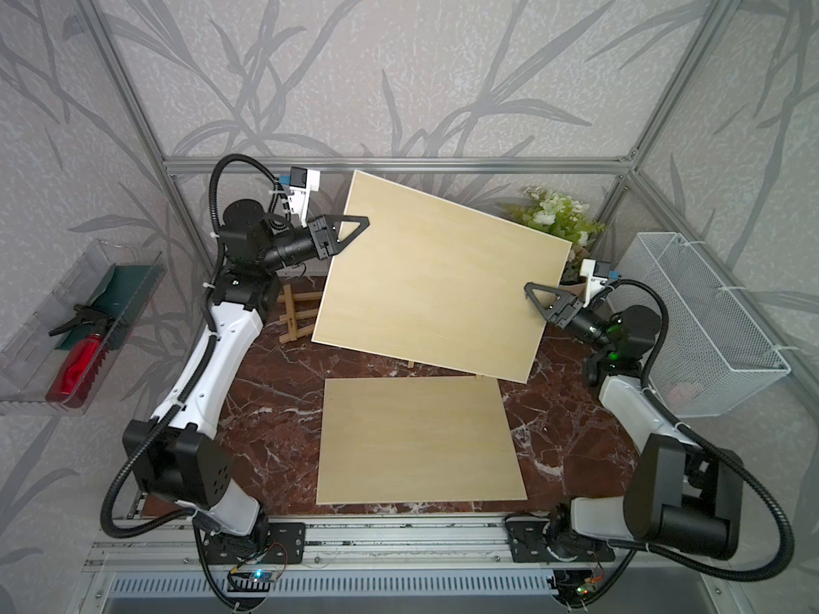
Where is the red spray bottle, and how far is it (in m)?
(71, 381), 0.570 m
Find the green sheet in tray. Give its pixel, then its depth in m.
(128, 294), 0.687 m
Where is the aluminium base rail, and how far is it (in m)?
(118, 565), 0.737 m
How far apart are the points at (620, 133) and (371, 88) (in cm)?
61.4
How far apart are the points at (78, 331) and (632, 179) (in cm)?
127.3
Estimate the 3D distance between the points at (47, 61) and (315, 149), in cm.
51.0
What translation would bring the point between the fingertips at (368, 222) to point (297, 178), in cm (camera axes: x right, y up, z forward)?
-11.0, 5.8, -5.0
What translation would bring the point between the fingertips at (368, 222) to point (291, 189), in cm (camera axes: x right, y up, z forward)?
-12.0, 4.1, -4.8
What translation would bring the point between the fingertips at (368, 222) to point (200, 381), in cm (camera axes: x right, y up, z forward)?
-20.1, -23.3, -17.3
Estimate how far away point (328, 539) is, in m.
0.766
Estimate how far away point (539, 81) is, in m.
0.838
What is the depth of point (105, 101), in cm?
78.3
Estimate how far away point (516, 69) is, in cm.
81.7
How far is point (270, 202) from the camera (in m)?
0.594
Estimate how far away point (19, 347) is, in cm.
60.2
